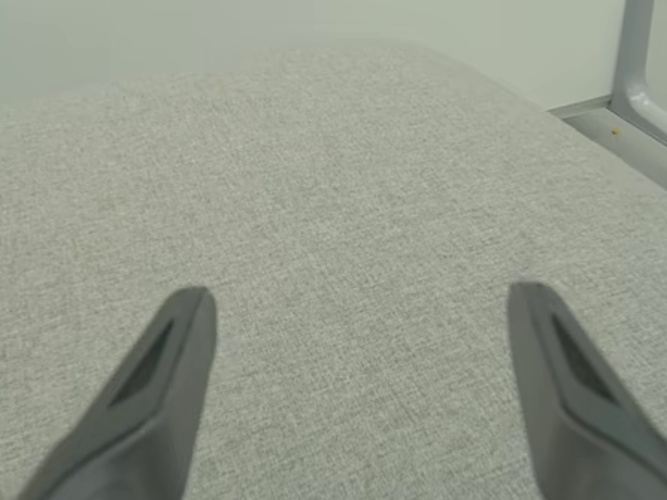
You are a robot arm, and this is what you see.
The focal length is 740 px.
Question: The spot at [161, 93] and the spot at [622, 79]: distance in m?
Answer: 0.801 meters.

Question: Order the spot at [284, 55] and the spot at [114, 8] by distance to the camera: which is closest?
Answer: The spot at [284, 55].

Question: Is the spot at [622, 79] nearer the camera than the spot at [161, 93], or is it the reverse?
Answer: The spot at [161, 93].

Question: need distance the spot at [114, 8] to the spot at [446, 415]
(in m)
Answer: 0.645 meters.

Question: Work out which of the spot at [355, 193] and the spot at [446, 415] is closer to the camera.
Answer: The spot at [446, 415].

Question: Please tell me the depth of the spot at [303, 432] as seen from the camera. (in m)
Answer: 0.236 meters.

Question: How far is the spot at [284, 55] from the spot at [355, 193] in m?
Answer: 0.200 meters.

